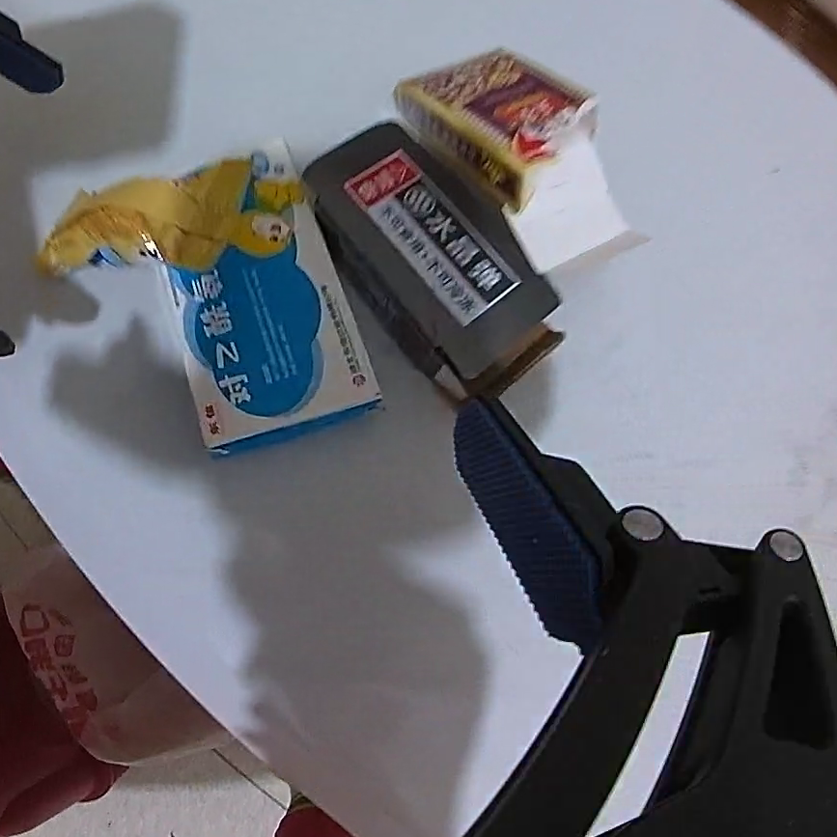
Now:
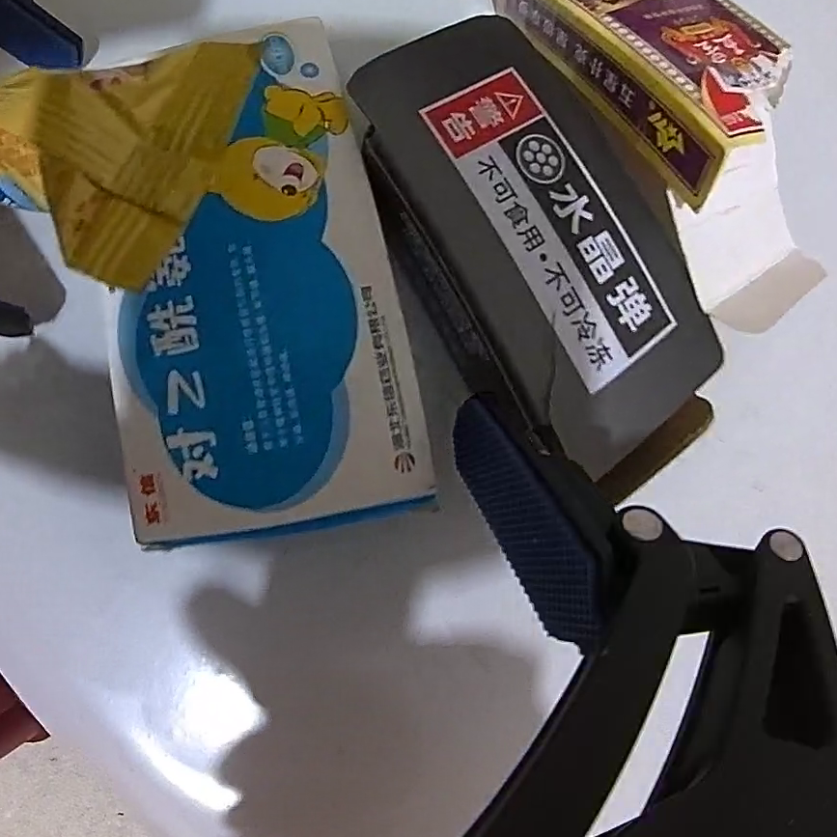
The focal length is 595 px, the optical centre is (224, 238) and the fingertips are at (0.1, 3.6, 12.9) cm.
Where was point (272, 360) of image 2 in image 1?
[274, 330]
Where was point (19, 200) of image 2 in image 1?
[115, 261]
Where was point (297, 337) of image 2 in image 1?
[287, 317]
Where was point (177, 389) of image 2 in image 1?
[222, 353]
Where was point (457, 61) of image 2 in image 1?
[366, 152]
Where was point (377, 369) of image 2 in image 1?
[335, 329]
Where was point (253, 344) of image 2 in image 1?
[263, 323]
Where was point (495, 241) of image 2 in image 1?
[394, 251]
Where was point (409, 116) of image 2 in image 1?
[338, 188]
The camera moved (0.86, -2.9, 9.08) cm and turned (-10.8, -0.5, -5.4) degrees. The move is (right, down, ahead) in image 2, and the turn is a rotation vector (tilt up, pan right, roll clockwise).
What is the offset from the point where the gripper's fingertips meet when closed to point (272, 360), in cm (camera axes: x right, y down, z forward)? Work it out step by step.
Same point in image 1: (274, 330)
Lens distortion: small
Corrected for the turn = (274, 330) rotated by (10.8, 0.5, 5.4) degrees = (275, 222)
Parallax in y = 222 − 360 = -138 px
Pixels from centre = 222 − 238 = -16 px
Depth = (focal length × move down − pixels from centre × move ahead) / parallax = (595 × (-2.9) − (-16) × 9.08) / (-138) = (-1725.5 − (-145.28)) / (-138) = -1580.22 / (-138) = 11.5 cm
Right of the camera = (x − centre x) × depth / focal length = (272 − 224) × 11.5 / 595 = 0.9 cm
Down from the camera = (y − centre y) × depth / focal length = (360 − 238) × 11.5 / 595 = 2.4 cm
From the fingertips = (right, down, depth) − fingertips = (0.9, 2.4, 11.5) − (0.1, 3.6, 12.9) = (0.8, -1.2, -1.4) cm
Would closing now pinch that exact spot? maybe
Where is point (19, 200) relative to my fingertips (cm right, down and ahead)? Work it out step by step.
Same point in image 1: (115, 261)
Lens distortion: small
Corrected for the turn = (115, 261) rotated by (10.8, 0.5, 5.4) degrees = (123, 138)
Parallax in x = 123 − 19 = 104 px
Pixels from centre = 123 − 224 = -101 px
Depth = (focal length × move right − pixels from centre × move ahead) / parallax = (595 × 0.86 − (-101) × 9.08) / 104 = (511.7 − (-917.08)) / 104 = 1428.78 / 104 = 13.7 cm
Right of the camera = (x − centre x) × depth / focal length = (19 − 224) × 13.7 / 595 = -4.7 cm
Down from the camera = (y − centre y) × depth / focal length = (200 − 238) × 13.7 / 595 = -0.9 cm
From the fingertips = (right, down, depth) − fingertips = (-4.7, -0.9, 13.7) − (0.1, 3.6, 12.9) = (-4.8, -4.5, 0.8) cm
Would closing now pinch that exact spot? no
